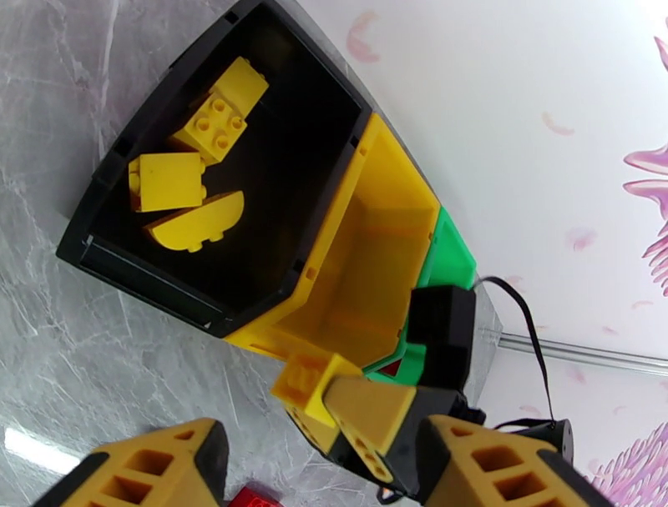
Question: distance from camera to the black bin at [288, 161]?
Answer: about 0.250 m

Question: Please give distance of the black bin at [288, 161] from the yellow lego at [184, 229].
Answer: about 0.098 m

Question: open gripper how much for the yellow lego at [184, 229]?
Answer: about 0.020 m

